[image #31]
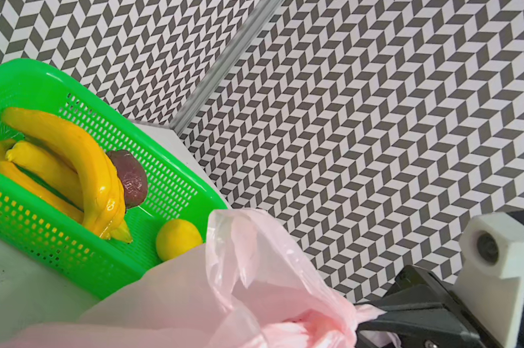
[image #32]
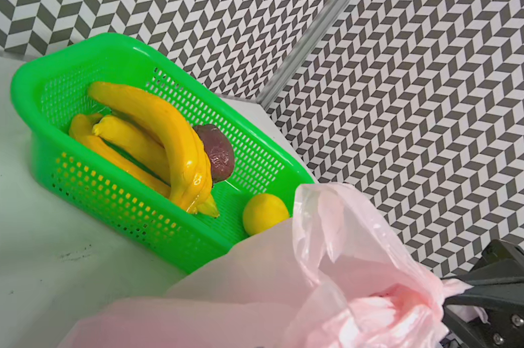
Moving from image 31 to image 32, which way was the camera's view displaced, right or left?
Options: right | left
left

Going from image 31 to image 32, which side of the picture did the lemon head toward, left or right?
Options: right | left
right

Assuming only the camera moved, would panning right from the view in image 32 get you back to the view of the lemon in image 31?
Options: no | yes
yes

